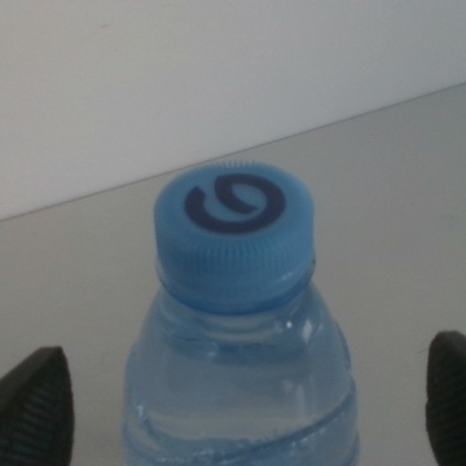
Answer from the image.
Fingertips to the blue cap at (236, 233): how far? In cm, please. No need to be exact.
Approx. 24 centimeters

